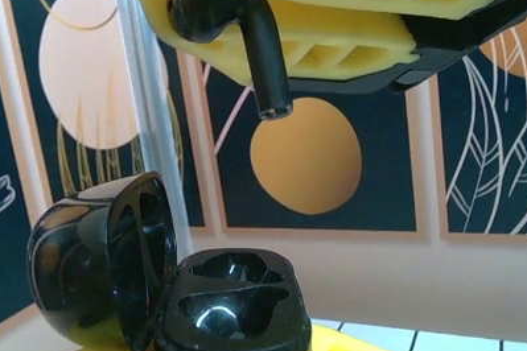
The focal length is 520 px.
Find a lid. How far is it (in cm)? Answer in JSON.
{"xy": [102, 248], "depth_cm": 7.0}
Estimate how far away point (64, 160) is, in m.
0.733
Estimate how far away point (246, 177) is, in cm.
84.9
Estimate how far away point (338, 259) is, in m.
0.803
